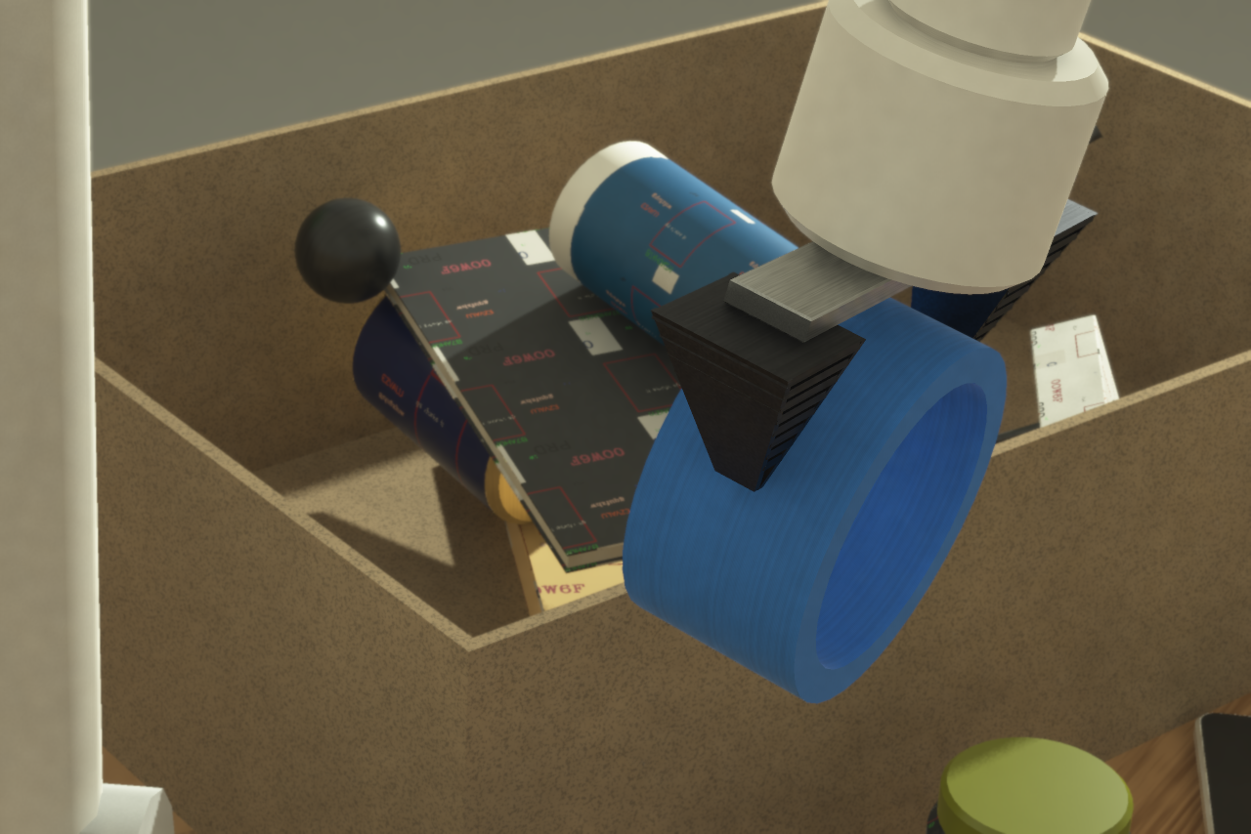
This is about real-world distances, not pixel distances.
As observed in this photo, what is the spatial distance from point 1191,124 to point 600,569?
1.280 ft

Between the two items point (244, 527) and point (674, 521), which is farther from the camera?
point (244, 527)

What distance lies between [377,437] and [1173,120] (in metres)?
0.419

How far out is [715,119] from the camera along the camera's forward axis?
4.767 feet

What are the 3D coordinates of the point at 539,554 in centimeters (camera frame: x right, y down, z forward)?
(-3.7, 6.0, 125.3)

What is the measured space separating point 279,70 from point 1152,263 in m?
2.651

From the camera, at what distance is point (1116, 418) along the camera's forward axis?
42.74 inches

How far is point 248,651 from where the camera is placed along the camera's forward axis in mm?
1029

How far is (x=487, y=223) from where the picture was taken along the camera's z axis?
1.382m

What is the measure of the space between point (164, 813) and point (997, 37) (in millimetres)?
417

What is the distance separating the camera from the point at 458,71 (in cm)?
399.5

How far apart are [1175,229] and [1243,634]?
29.1cm

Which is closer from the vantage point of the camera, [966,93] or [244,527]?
[966,93]

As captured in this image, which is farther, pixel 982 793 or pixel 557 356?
pixel 557 356

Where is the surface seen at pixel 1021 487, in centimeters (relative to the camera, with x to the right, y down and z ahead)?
(14.6, 2.6, 106.4)

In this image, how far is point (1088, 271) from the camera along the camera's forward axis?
4.875ft

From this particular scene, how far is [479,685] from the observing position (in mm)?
919

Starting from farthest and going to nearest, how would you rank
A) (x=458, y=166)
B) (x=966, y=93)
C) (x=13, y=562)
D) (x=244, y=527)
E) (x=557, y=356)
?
(x=458, y=166)
(x=557, y=356)
(x=244, y=527)
(x=13, y=562)
(x=966, y=93)

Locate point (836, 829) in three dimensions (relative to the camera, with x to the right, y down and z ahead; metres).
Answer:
(0.079, 0.154, 1.075)

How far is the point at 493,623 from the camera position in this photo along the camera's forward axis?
4.073ft

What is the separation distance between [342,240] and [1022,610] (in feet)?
1.127

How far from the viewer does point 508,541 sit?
130.5 centimetres

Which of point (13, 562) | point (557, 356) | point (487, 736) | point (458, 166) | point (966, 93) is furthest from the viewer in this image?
point (458, 166)
